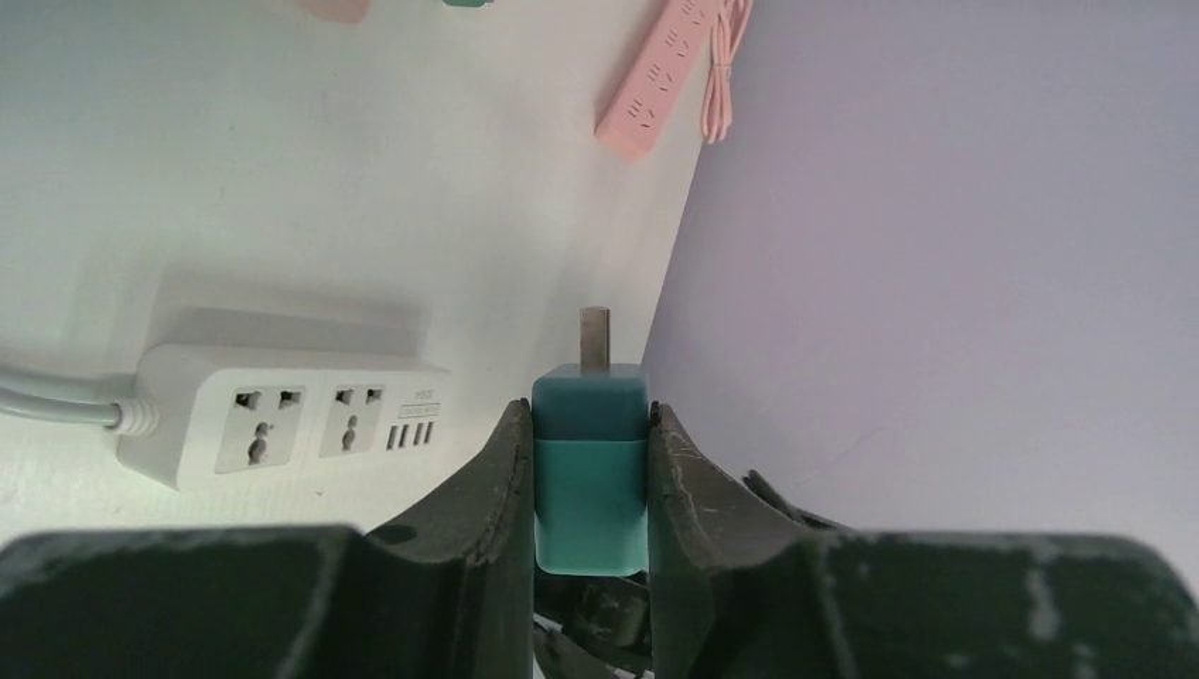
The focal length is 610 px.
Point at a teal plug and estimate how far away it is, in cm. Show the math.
Pixel: (593, 392)
Edge pixels: (590, 309), (590, 575)
Apparent span = 575 - 309 = 266 px
Physical span: about 6.0 cm
Distance from the camera = focal length * physical span / apparent span = 610 * 6.0 / 266 = 13.8 cm
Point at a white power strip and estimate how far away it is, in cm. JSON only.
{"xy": [272, 413], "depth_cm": 23.8}
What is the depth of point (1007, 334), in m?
0.704
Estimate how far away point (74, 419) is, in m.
0.194
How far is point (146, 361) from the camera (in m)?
0.215
